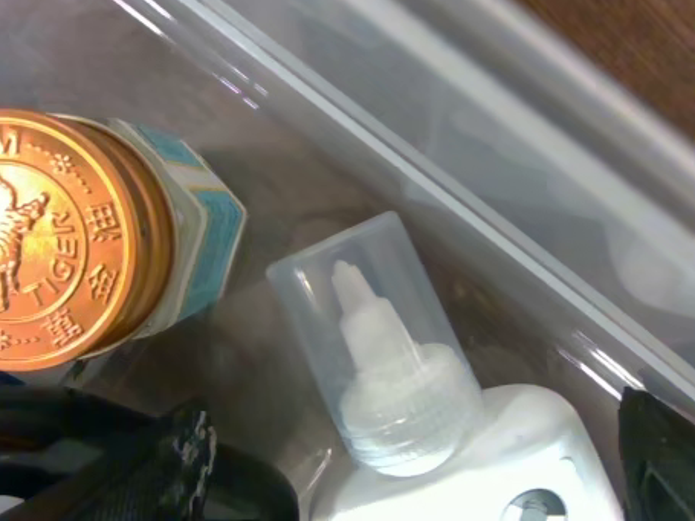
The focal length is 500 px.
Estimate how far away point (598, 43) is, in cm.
12.3
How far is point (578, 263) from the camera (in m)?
0.127
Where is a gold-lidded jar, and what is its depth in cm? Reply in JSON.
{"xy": [42, 222], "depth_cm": 7.6}
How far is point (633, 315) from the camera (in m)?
0.128
